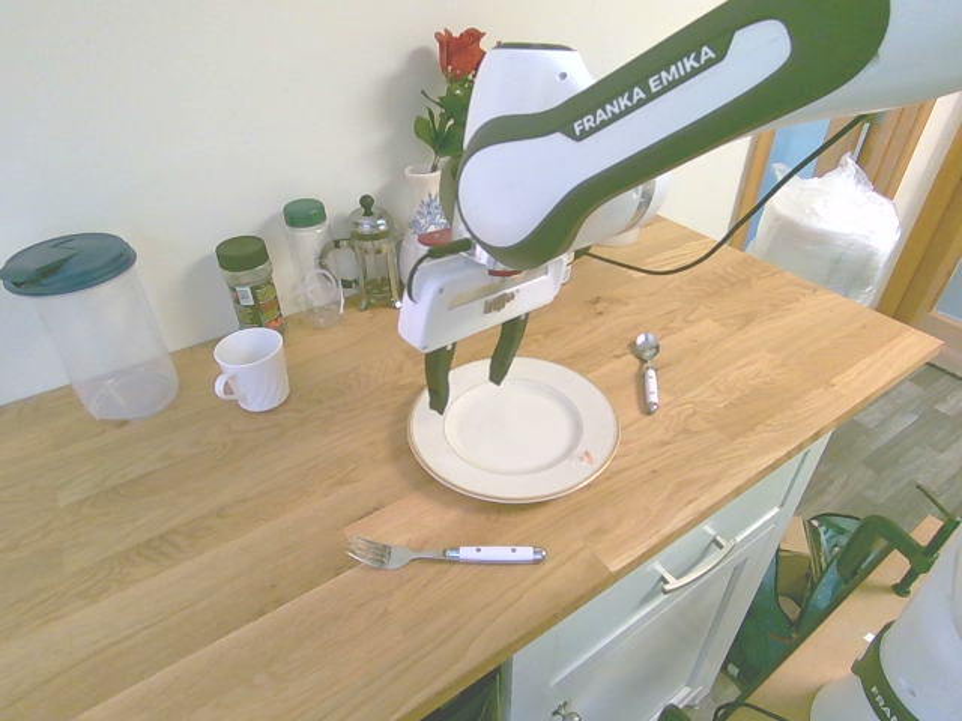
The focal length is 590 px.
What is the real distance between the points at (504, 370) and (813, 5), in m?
0.45
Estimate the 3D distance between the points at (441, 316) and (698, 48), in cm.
29.7
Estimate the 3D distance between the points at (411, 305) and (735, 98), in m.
0.30
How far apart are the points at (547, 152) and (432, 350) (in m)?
0.27
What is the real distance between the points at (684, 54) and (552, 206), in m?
0.10
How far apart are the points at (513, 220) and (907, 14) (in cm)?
21.0
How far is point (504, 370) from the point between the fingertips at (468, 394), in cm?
4.9
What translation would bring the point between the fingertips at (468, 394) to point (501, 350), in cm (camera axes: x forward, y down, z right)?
-0.1, -4.9, 3.7
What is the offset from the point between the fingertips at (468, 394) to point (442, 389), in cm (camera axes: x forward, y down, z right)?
-5.9, -0.8, -2.5
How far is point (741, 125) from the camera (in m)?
0.29
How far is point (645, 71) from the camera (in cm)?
30.6
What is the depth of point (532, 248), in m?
0.38
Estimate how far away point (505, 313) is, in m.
0.59
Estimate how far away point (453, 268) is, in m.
0.52
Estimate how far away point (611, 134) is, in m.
0.33
